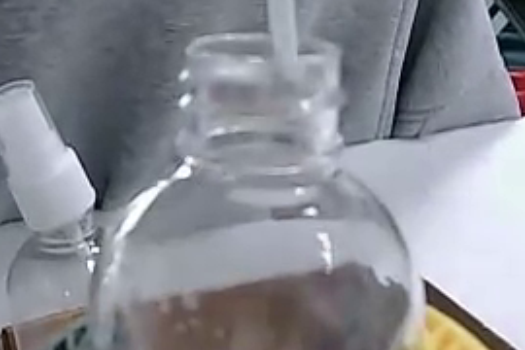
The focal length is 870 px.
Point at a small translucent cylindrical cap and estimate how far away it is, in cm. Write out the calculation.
Pixel: (49, 183)
Endpoints: (4, 85), (67, 224)
Size in pixels = √((67 - 4)² + (224 - 85)²) = 153 px
True size ≈ 4.6 cm
Distance from the camera = focal length × true size / size in pixels = 870 × 4.6 / 153 = 26.2 cm
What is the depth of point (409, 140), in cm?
58.0
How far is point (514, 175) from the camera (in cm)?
52.6
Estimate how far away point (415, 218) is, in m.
0.481
